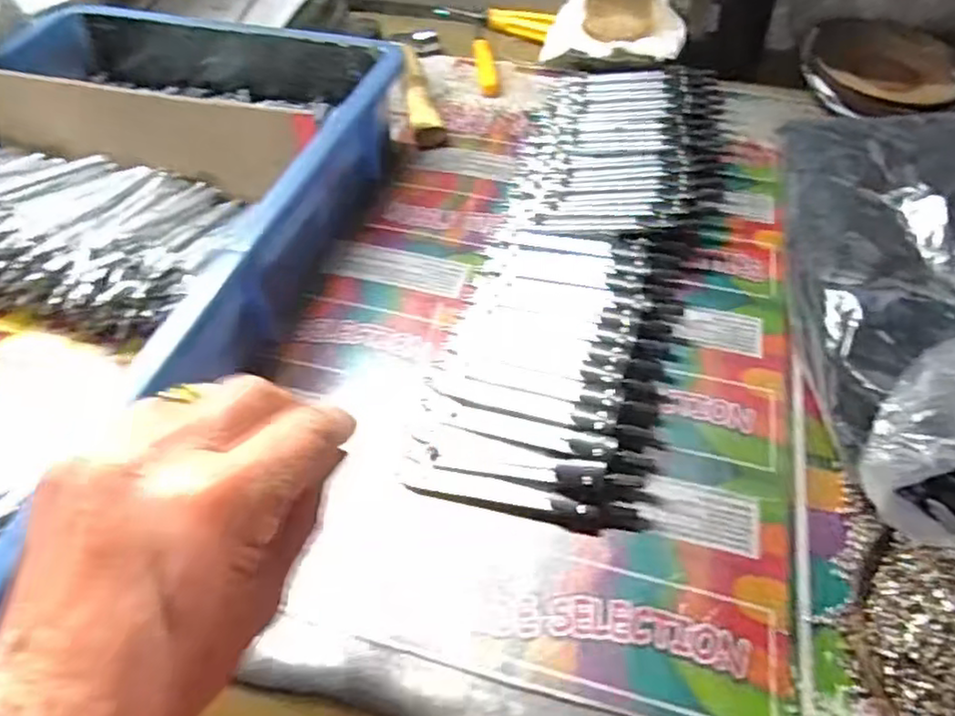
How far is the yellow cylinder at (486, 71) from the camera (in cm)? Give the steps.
Edges: (480, 37), (492, 98)
Real size ≈ 5.3 cm
Size in pixels = √((492 − 480)² + (98 − 37)²) = 62 px
Focal length ≈ 670 px
Distance = focal length × real size / size in pixels = 670 × 5.3 / 62 = 57.3 cm
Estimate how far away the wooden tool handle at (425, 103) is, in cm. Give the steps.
Edges: (403, 47), (441, 147)
Real size ≈ 8.5 cm
Size in pixels = √((441 − 403)² + (147 − 47)²) = 107 px
Distance = focal length × real size / size in pixels = 670 × 8.5 / 107 = 53.2 cm
